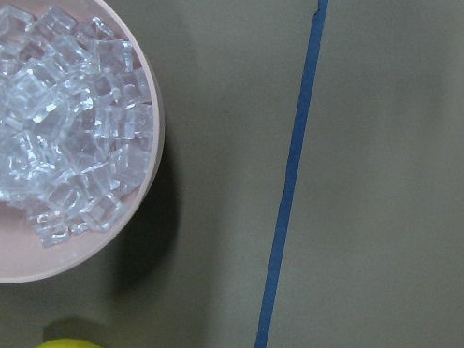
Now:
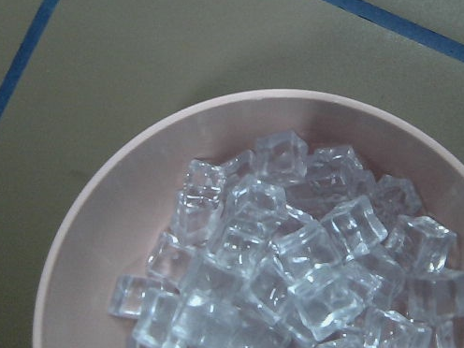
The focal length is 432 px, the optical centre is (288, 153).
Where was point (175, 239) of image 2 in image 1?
out of view
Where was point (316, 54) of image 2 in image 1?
out of view
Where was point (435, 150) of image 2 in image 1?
out of view
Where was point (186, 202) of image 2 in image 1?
out of view
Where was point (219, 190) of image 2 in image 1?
out of view
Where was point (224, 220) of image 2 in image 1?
out of view
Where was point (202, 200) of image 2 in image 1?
out of view
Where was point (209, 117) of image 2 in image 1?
out of view
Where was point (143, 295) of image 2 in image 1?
out of view
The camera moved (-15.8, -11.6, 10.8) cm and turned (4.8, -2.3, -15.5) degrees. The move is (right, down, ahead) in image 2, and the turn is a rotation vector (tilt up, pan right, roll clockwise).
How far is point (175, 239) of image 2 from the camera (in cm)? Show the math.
Match in image 1: out of view, so can't triangulate
Depth by eye ≈ 23.3 cm
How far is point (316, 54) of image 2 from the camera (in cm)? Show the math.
Match in image 1: out of view, so can't triangulate
Depth by eye ≈ 27.4 cm
